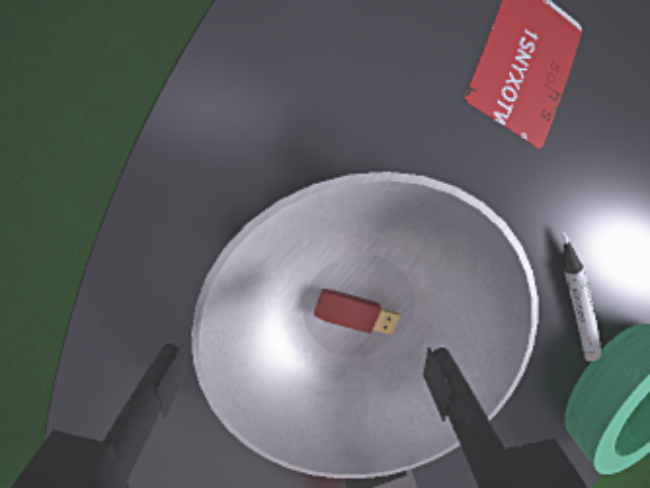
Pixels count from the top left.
### is the card located at 526,63 closer than 8 centimeters to the camera
no

### The point at 410,30 is how far from the camera?
16.3 centimeters

### distance from the plug located at 354,313 to the bowl located at 344,373?
4.2 centimeters

### Please tell me whether the point at 336,211 or the bowl located at 344,373 is farther from the camera.
the bowl located at 344,373

### For this image, determine the depth of the marker located at 582,301.
19.6 centimeters

### how far is it the marker located at 582,301 to the point at 40,330
120.3 centimeters

